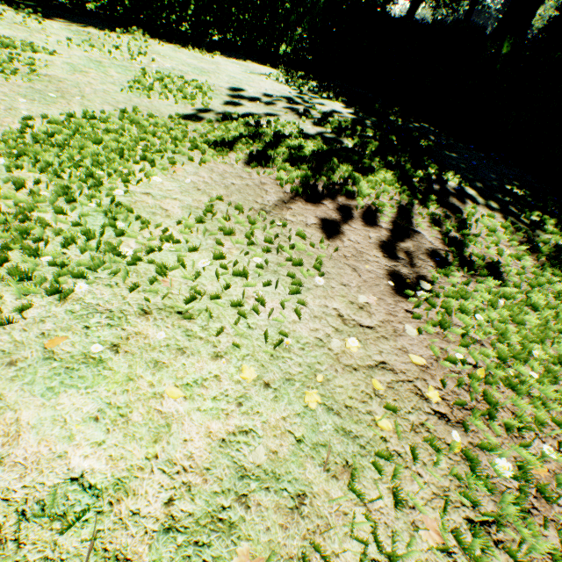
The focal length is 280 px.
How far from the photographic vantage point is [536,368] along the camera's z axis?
2193mm

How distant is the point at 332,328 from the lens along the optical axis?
82.0 inches

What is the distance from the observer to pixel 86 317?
1758mm

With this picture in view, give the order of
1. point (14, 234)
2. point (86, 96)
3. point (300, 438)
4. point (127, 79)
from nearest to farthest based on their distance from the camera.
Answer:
point (300, 438)
point (14, 234)
point (86, 96)
point (127, 79)

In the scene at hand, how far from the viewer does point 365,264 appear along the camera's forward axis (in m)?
2.81

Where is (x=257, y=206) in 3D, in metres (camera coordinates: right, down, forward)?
(-0.26, -0.84, 3.18)

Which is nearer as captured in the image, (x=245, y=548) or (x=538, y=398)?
(x=245, y=548)

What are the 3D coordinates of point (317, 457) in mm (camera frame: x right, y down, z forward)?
(191, 923, 1474)

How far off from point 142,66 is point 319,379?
7264mm

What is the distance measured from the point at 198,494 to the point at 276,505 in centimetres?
36

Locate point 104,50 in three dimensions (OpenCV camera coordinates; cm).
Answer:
(-405, -531, 647)

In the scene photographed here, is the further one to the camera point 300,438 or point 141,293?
point 141,293

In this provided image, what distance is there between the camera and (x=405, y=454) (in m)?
1.56

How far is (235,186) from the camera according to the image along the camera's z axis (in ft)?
11.2

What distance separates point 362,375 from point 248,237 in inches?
59.7

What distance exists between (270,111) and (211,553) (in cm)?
652

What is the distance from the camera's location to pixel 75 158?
309cm

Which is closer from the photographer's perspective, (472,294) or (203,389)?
(203,389)

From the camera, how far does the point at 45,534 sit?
42.2 inches

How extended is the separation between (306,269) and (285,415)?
129 cm

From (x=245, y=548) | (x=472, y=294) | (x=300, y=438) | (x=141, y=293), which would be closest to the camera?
(x=245, y=548)

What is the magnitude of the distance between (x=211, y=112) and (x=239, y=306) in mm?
4575

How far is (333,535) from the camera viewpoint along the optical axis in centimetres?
127
